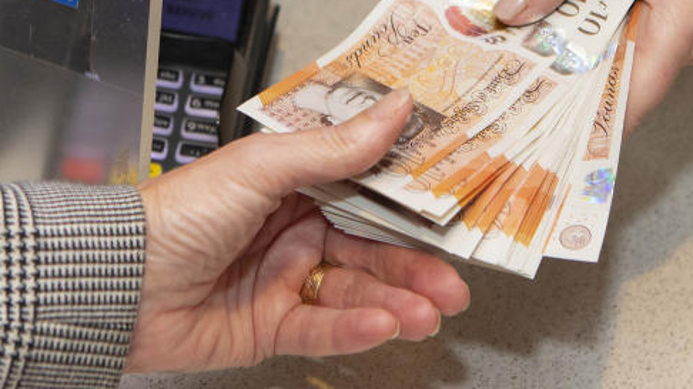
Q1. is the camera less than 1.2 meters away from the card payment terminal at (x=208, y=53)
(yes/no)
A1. Yes.

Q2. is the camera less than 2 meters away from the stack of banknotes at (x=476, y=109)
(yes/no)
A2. Yes.

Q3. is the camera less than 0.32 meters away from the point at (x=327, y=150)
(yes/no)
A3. No.

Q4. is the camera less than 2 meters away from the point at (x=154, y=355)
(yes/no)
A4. Yes.

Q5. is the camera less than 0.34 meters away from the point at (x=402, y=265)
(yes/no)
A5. No.

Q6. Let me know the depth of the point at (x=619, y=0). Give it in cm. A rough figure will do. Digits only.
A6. 90

